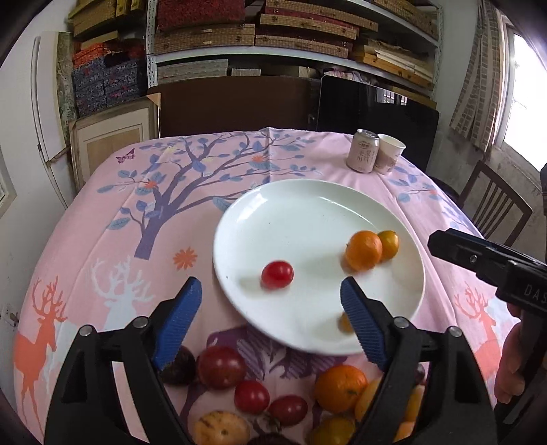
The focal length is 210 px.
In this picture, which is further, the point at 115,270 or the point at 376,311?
the point at 115,270

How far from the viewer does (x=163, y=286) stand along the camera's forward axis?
20.8 centimetres

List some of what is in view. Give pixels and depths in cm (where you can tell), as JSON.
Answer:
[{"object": "wooden chair", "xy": [496, 205]}, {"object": "paper cup", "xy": [390, 154], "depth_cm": 40.6}, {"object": "orange", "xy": [340, 388], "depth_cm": 11.7}, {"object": "drink can", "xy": [363, 151], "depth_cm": 40.7}, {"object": "white plate", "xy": [274, 192], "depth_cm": 30.3}, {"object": "red tomato", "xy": [277, 274], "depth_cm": 20.0}]

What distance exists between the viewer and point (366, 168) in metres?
0.430

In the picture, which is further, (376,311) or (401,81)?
(401,81)

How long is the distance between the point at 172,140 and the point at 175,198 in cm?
27.4

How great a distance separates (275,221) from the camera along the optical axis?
11.26 inches

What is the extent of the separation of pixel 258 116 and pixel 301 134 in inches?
23.16

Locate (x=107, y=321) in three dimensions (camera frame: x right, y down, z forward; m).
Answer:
(-0.177, 0.104, 0.159)

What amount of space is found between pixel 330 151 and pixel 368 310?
0.493 m

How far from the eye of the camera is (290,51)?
2.745ft

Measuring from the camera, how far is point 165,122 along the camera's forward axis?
94.1cm

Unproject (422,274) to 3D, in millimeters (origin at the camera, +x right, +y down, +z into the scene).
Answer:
(181, 58, 199)

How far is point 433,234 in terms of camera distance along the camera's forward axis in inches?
4.61

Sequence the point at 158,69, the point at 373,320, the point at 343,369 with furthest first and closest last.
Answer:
the point at 158,69 > the point at 343,369 > the point at 373,320

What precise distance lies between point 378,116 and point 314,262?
119.3cm

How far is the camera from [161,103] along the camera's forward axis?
87.7cm

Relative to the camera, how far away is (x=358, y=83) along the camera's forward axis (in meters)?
0.886
